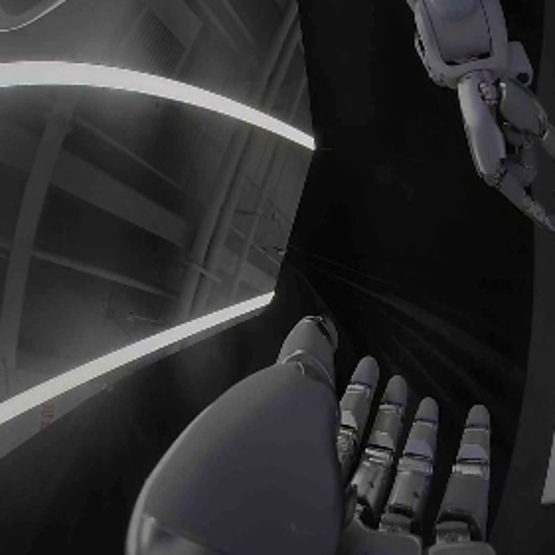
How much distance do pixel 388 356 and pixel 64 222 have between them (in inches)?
86.29

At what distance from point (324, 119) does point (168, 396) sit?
4.675 ft

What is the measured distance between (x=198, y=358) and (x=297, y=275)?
2.171 feet

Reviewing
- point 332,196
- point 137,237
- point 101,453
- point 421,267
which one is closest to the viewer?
point 101,453

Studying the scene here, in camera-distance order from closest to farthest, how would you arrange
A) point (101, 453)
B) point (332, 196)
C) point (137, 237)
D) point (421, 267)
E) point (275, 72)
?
point (101, 453)
point (421, 267)
point (332, 196)
point (137, 237)
point (275, 72)

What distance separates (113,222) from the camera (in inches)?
78.75

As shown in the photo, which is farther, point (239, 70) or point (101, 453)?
point (239, 70)

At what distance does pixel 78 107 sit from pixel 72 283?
3.526ft

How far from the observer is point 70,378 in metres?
1.11

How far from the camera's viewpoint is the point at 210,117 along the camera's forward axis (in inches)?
103.07

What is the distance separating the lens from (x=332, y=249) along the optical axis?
1.42m

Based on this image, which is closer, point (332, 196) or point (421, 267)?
point (421, 267)

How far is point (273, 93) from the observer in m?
2.86

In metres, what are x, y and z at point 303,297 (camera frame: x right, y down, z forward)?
(0.127, 0.077, 1.341)

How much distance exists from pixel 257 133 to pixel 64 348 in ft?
8.33

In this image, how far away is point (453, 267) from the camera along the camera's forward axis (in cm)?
101.1

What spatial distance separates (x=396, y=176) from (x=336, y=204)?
1.121 feet

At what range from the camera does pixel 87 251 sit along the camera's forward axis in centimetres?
185.6

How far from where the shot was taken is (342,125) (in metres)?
1.47

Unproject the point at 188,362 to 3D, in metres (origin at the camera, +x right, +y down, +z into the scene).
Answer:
(-0.343, 0.252, 0.984)

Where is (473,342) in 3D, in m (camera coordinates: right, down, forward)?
(0.755, 0.167, 0.872)

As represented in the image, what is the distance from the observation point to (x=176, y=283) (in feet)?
8.67

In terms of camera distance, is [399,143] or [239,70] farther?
[239,70]
